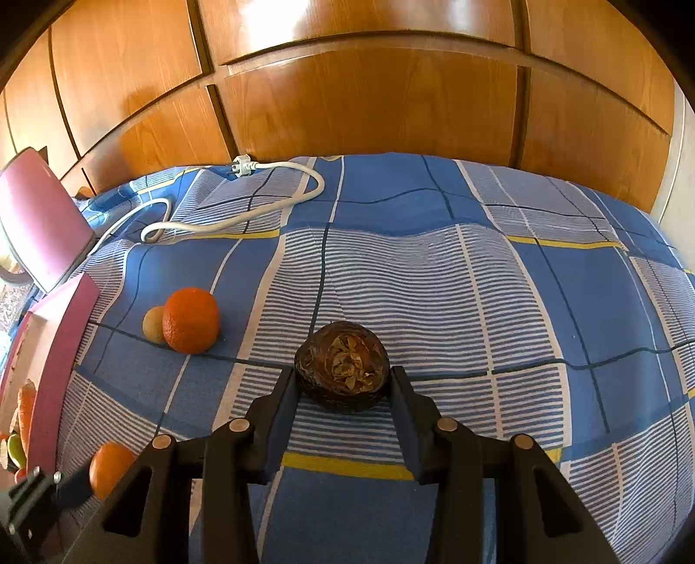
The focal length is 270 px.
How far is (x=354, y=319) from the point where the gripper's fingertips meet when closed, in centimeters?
3.1

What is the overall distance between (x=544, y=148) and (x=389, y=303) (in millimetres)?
331

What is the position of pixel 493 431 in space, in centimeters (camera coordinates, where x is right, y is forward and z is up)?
(6.6, 9.3, -5.7)

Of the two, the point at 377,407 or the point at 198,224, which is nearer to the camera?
the point at 377,407

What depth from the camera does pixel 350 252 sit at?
0.17 meters

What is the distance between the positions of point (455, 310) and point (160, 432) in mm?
176

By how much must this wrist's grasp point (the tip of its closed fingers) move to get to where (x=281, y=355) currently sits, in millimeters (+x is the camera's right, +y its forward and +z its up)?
(-32, 6, 9)

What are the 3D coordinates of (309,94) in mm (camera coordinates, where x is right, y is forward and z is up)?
(-37, 242, 245)

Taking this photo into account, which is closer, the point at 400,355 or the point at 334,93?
the point at 400,355

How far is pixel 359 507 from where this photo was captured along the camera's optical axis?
0.08 m

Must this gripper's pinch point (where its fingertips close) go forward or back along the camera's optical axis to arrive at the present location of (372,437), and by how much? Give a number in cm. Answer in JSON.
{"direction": "back", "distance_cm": 2.7}

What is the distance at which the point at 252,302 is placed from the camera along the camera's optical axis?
160 millimetres

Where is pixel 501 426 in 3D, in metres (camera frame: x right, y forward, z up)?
(0.071, 0.094, -0.055)

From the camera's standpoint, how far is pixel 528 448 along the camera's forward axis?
2.23 inches

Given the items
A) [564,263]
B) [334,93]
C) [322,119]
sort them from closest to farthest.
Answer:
[564,263] < [334,93] < [322,119]

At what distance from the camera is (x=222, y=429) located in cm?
7.1

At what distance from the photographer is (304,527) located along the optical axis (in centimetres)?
7.8

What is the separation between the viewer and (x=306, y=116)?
26.5cm

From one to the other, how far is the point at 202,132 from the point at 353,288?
330 millimetres

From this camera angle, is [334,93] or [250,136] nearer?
[334,93]

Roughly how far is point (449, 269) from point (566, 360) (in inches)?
3.53

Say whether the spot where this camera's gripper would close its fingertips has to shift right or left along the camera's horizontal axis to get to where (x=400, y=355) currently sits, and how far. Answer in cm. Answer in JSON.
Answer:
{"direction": "right", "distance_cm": 2.7}

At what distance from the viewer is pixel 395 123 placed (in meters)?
0.26

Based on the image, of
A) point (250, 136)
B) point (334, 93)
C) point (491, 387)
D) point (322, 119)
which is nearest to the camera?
point (491, 387)

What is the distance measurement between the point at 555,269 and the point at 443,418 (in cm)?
15.1

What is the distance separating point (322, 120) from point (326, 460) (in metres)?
0.34

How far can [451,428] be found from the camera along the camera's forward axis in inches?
2.80
